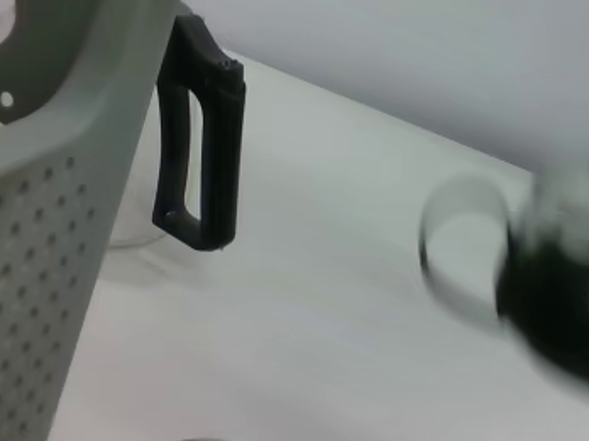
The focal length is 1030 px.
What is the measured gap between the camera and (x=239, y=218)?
59.8cm

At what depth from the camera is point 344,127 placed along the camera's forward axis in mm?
810

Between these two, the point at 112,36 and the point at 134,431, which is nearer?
the point at 112,36

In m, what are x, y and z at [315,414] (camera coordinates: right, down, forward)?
(0.009, 0.082, 0.439)

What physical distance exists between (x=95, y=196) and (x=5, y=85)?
0.079 m

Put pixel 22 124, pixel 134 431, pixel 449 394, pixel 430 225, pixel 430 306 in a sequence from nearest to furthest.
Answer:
pixel 22 124, pixel 134 431, pixel 449 394, pixel 430 306, pixel 430 225

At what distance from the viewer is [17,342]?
0.254m

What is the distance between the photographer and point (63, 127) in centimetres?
21.3

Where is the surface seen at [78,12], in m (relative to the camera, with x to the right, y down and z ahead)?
(-0.063, -0.061, 0.308)

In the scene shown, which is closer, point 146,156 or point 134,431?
point 134,431

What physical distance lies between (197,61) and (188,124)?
0.156ft

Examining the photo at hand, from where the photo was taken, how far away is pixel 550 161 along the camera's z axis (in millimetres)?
875

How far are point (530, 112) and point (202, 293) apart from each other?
0.453 meters

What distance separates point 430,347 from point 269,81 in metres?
0.400

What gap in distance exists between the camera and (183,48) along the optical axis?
0.465 metres

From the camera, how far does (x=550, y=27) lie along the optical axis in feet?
2.748

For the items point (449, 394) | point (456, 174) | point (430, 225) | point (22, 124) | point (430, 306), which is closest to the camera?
point (22, 124)

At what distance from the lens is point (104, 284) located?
488mm

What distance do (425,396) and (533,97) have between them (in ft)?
1.471

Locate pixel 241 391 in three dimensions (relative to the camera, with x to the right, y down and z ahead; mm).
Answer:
(-22, 72, 441)

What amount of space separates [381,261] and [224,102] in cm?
17.3

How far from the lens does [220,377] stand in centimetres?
44.5

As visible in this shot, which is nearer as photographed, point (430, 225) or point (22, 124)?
point (22, 124)
